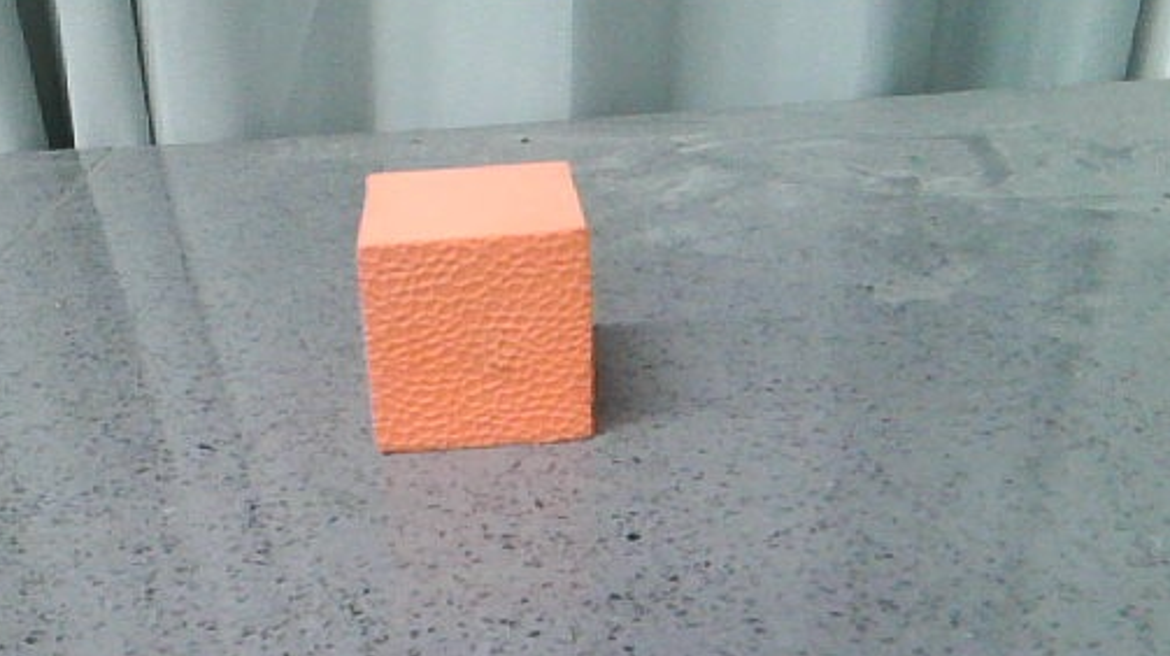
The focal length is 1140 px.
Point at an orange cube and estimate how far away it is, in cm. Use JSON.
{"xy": [475, 254], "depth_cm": 28.7}
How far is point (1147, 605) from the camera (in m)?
0.239
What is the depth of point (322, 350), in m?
0.381
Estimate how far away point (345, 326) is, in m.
0.397
